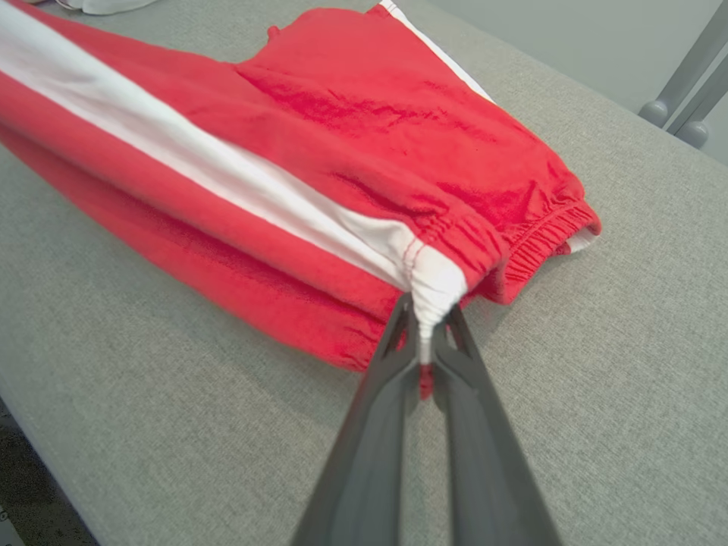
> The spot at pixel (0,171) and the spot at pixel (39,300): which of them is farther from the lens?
the spot at pixel (0,171)
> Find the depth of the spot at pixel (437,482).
172 mm
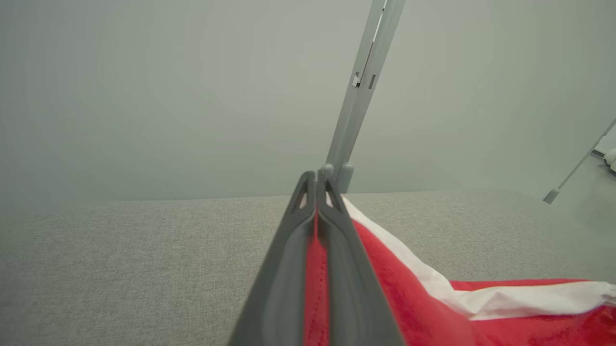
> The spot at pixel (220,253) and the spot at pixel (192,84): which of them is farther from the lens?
the spot at pixel (192,84)
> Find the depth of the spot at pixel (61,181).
486 mm
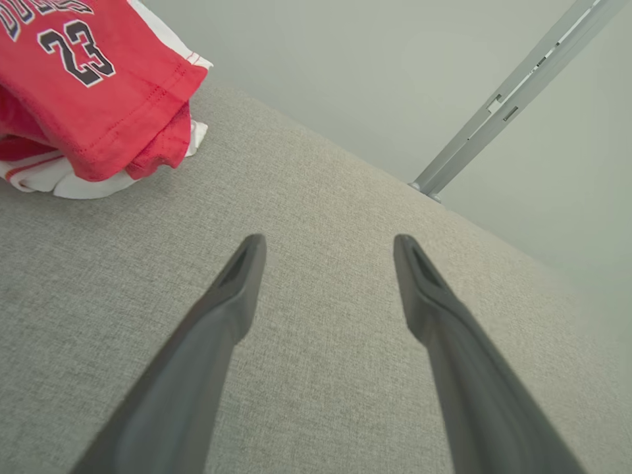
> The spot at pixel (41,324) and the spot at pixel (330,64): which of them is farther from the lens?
the spot at pixel (330,64)
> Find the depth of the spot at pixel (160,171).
237 mm
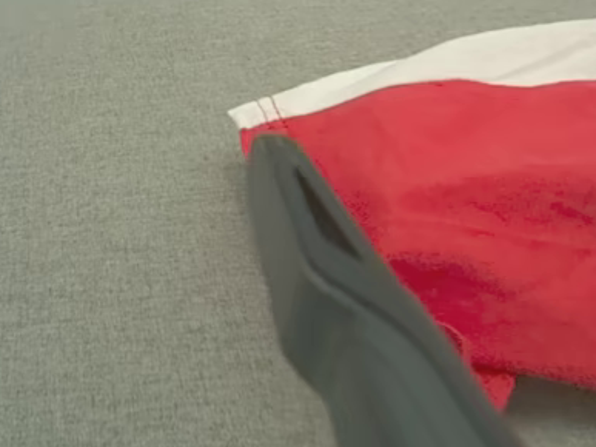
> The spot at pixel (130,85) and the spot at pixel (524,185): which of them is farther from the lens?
the spot at pixel (130,85)
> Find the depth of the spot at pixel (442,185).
235 mm
